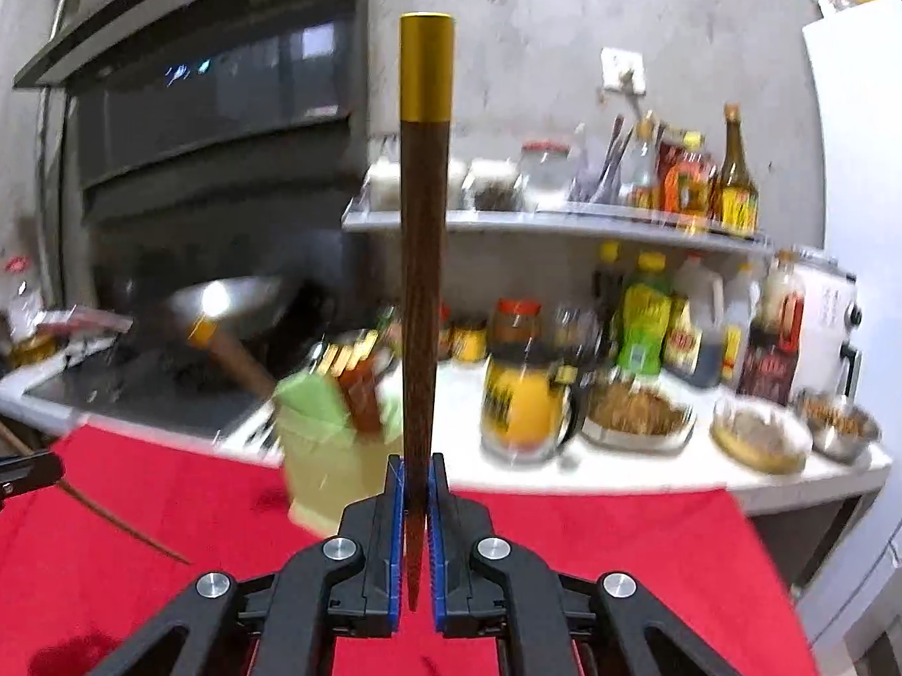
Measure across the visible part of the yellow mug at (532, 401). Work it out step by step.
Real span ≈ 14.6 cm
Endpoints: (532, 340), (532, 462)
Span in pixels = 462 − 340 = 122 px
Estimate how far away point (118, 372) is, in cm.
75.4
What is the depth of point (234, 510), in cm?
39.8
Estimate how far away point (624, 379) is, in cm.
62.8
